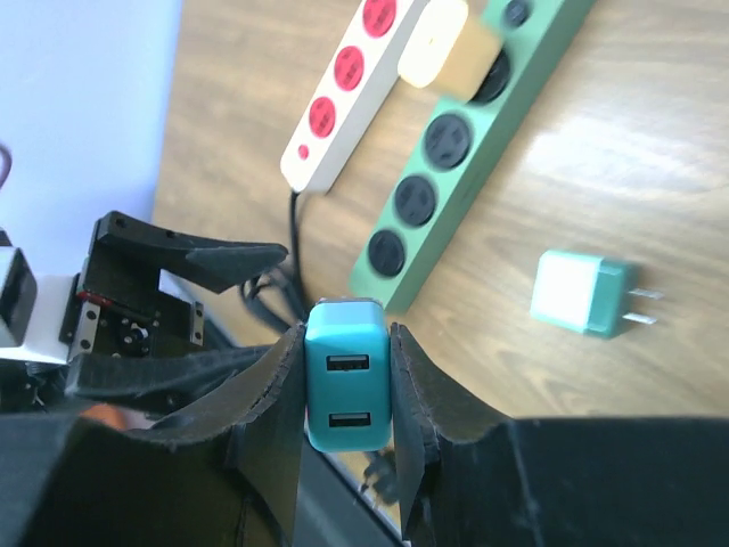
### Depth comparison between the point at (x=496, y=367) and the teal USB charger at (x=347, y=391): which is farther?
The point at (x=496, y=367) is the farther one.

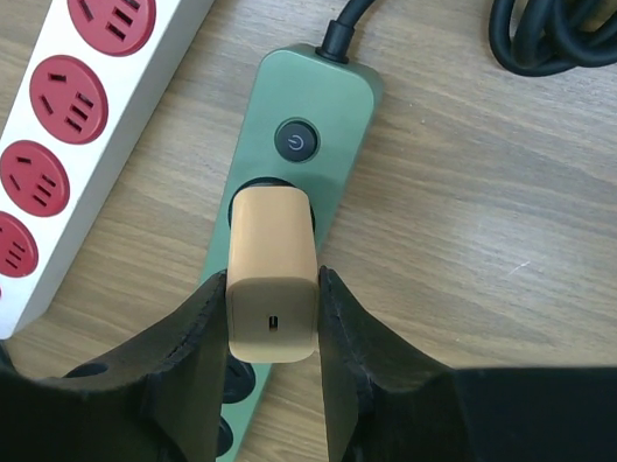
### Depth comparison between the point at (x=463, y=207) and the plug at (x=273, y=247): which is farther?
The point at (x=463, y=207) is the farther one.

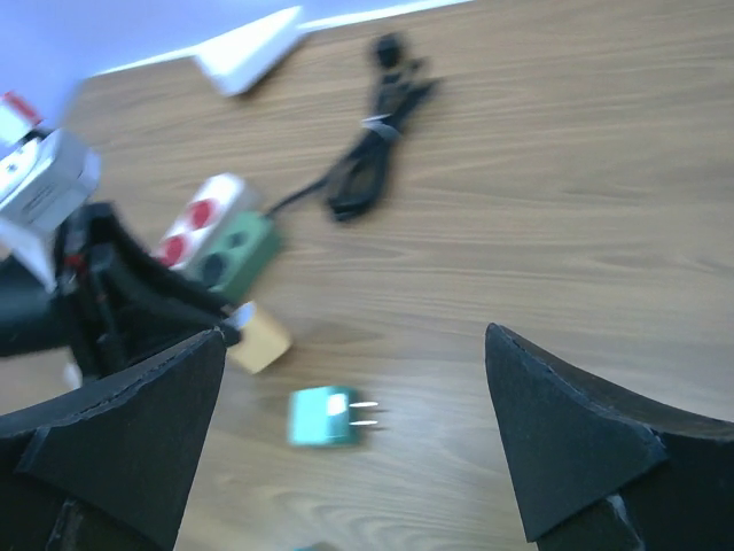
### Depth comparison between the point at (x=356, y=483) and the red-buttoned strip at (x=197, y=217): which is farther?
The red-buttoned strip at (x=197, y=217) is the farther one.

